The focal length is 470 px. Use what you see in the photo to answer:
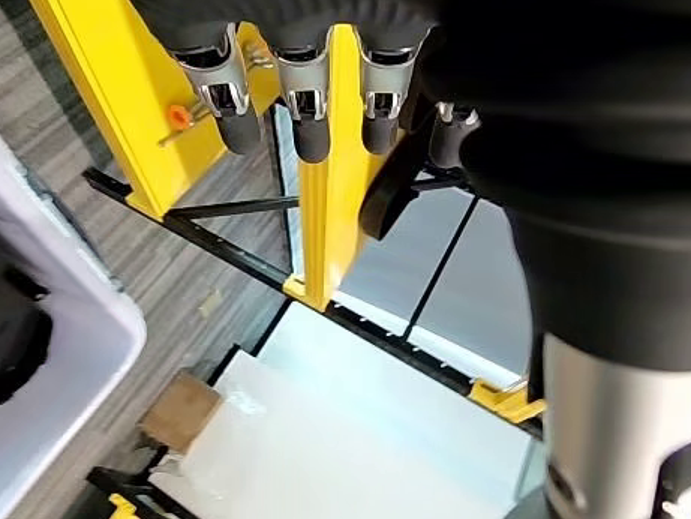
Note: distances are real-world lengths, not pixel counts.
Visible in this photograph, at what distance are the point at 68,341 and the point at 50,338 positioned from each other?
19mm

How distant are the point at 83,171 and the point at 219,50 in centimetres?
102.1

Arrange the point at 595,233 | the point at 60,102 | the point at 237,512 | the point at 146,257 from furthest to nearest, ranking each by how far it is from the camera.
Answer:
the point at 237,512
the point at 146,257
the point at 60,102
the point at 595,233

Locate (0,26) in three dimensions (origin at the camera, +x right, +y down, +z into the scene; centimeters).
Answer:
(-55.5, -37.6, 73.8)

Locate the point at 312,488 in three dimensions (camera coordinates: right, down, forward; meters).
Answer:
(-0.130, 0.894, 1.845)

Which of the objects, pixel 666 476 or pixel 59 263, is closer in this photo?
pixel 666 476

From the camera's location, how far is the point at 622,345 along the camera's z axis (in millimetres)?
62

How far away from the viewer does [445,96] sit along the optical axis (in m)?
0.07

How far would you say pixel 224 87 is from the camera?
0.14 metres

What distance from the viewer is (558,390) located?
2.93 inches

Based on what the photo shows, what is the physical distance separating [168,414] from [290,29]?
1.82 m

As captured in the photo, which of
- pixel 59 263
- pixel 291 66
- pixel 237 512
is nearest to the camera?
pixel 291 66

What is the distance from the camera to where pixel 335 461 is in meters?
1.92

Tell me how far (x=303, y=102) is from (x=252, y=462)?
1.87 meters

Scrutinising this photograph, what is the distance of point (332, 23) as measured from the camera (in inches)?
3.49

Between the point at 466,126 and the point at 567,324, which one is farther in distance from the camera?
the point at 466,126

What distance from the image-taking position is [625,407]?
6.6 cm

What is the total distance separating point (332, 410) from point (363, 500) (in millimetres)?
363

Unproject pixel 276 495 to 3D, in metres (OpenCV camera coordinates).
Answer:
(-0.262, 0.893, 1.783)

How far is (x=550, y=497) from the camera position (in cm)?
8.6

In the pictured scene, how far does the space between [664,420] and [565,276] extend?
2.4cm

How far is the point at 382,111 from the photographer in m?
0.17

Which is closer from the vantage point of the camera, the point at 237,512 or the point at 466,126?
the point at 466,126
